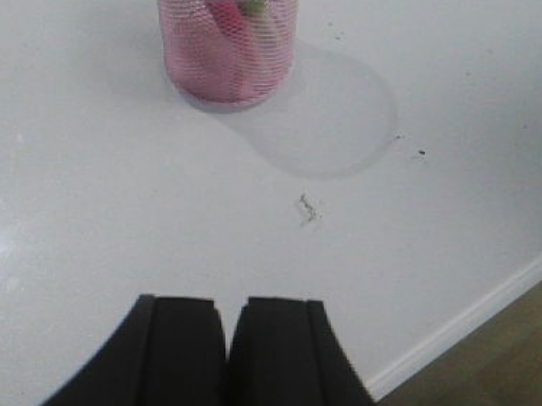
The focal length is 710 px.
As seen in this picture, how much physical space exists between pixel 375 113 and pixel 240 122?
0.079 meters

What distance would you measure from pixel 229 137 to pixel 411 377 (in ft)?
0.537

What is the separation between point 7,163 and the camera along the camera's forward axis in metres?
0.398

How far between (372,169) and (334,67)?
0.074 metres

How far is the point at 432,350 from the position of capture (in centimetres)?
35.5

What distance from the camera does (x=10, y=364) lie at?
34.5cm

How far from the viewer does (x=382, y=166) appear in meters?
0.402

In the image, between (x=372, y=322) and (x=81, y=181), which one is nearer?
(x=372, y=322)

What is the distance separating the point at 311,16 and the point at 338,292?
186 millimetres

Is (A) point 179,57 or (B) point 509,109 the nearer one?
(A) point 179,57

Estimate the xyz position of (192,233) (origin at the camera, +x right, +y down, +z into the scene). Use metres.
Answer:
(-0.042, 0.016, 0.380)

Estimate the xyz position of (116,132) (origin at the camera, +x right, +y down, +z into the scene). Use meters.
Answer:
(-0.090, -0.041, 0.409)

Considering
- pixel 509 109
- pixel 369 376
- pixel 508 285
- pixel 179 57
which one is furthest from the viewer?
pixel 509 109

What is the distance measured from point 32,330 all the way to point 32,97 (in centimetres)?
14.6

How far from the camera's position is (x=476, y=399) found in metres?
1.057

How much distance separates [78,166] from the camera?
39.8 centimetres

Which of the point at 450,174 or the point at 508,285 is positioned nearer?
the point at 508,285

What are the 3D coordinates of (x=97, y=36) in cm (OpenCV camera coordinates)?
(-11.0, -10.5, 44.2)

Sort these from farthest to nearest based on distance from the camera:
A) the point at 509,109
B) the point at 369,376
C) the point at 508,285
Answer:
the point at 509,109, the point at 508,285, the point at 369,376

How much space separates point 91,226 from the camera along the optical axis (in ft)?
1.251

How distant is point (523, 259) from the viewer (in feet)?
1.238

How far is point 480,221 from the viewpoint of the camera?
0.387 metres

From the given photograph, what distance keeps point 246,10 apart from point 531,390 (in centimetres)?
90.0
